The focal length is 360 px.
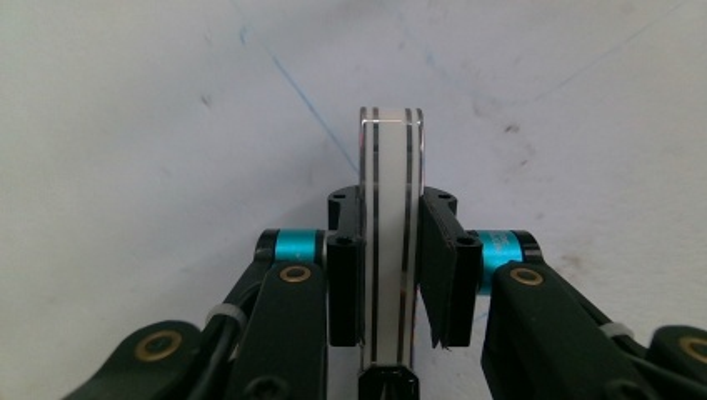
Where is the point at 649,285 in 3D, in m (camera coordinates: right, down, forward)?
(0.101, 0.029, 0.122)

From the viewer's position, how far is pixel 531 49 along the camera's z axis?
145 mm

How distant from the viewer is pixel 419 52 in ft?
0.47

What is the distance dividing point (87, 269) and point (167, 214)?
0.102 feet

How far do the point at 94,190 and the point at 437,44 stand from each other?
0.462ft

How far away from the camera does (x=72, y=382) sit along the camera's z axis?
0.369ft

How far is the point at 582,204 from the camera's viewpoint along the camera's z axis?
129 mm

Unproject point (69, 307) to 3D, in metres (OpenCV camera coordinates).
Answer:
(-0.094, 0.035, 0.118)

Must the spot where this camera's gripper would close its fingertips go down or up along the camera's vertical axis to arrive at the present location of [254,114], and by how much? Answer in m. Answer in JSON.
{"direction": "up", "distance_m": 0.040}

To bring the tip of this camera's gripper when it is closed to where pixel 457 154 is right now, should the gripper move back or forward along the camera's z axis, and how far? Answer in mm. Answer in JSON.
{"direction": "forward", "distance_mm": 20}

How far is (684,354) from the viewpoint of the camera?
0.05 metres

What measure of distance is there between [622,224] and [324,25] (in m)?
0.14

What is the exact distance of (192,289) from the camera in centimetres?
12.0

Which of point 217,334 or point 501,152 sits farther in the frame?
point 501,152

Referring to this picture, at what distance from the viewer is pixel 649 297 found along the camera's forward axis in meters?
0.12

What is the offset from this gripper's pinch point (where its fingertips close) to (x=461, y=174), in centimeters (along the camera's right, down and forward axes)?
(2.9, -1.7, 1.8)

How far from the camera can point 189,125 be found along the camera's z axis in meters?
0.14

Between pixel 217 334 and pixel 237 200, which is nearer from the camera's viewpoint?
pixel 217 334

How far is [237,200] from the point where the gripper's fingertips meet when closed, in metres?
0.05

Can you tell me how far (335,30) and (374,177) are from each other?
0.277 ft

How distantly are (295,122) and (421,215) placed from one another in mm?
68

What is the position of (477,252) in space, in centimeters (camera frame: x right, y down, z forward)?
(2.5, 1.0, 7.2)

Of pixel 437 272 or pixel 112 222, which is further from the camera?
pixel 112 222

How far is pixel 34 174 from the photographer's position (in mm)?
129

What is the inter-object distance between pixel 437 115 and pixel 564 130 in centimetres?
4.8
